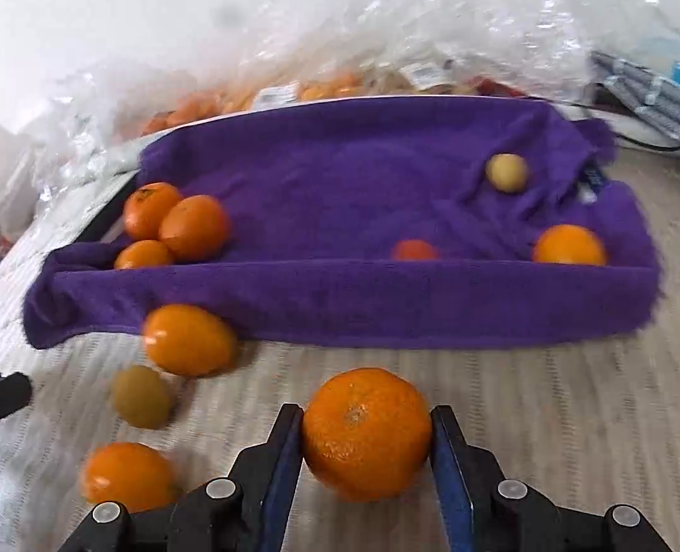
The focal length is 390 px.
The point at (38, 354) lies at roughly 19.9 cm from the camera.
The point at (103, 123) lies at roughly 33.7 cm from the camera.
The point at (170, 433) lies at roughly 14.5 cm from the camera.
The point at (628, 67) lies at roughly 24.1 cm from the camera.
